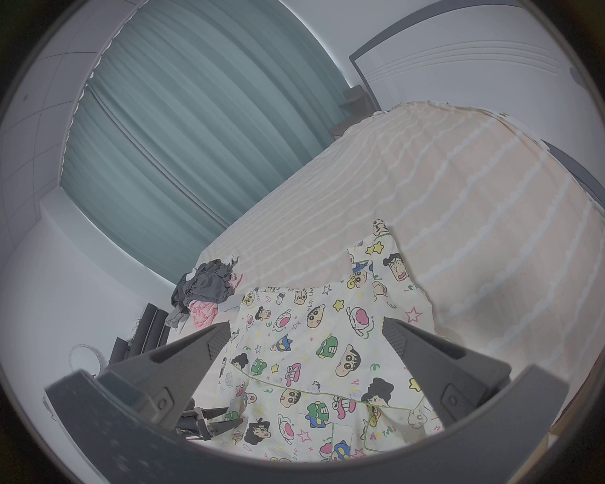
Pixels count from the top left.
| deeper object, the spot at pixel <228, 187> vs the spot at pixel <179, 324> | the spot at pixel <228, 187> |
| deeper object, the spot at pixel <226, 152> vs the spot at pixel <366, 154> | the spot at pixel <226, 152> |
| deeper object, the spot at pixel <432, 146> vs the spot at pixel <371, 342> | the spot at pixel <432, 146> |
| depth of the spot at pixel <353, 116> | 1150 mm |
